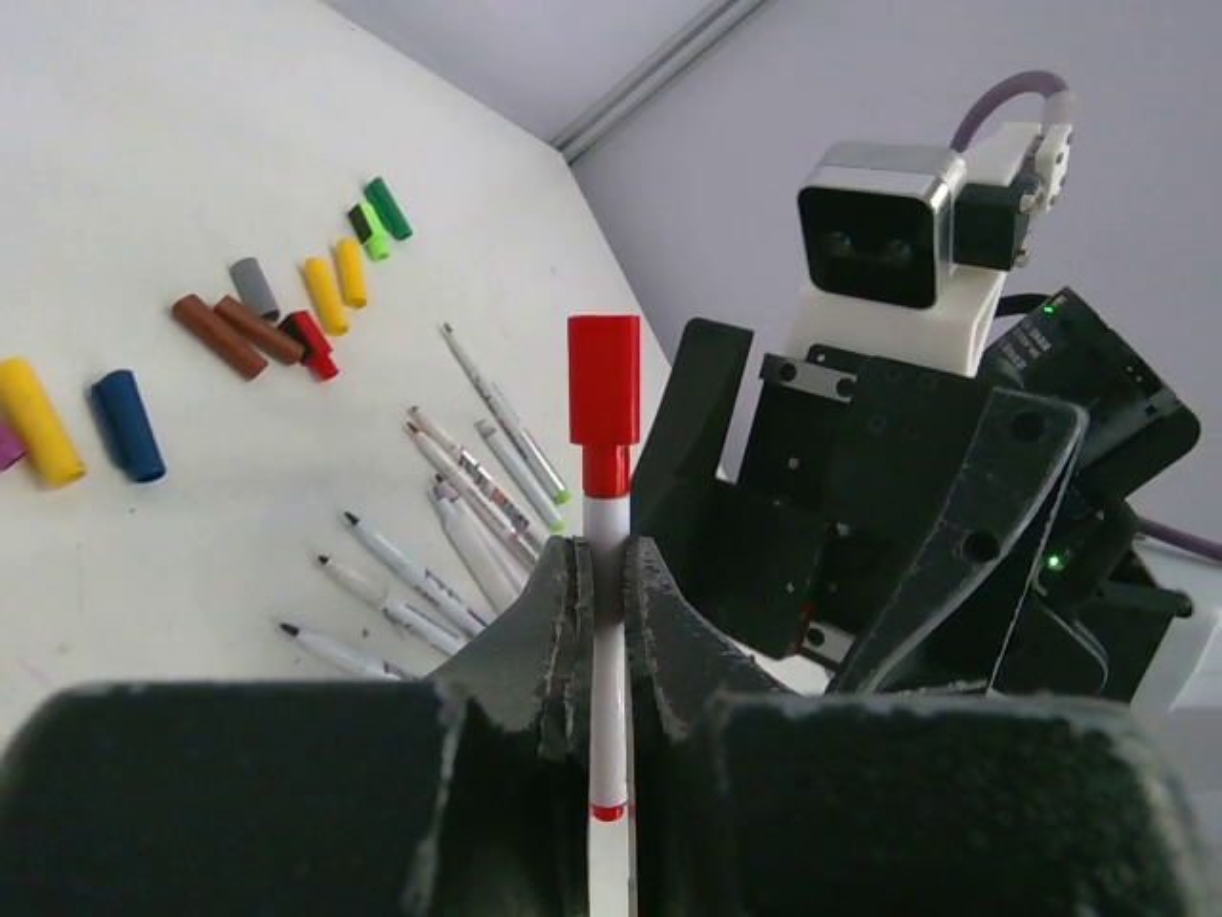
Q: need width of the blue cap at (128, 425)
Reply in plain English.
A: Around 16 millimeters across.
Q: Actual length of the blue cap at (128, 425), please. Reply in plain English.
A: About 41 millimeters.
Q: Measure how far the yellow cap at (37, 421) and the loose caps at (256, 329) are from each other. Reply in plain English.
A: The distance is about 110 millimeters.
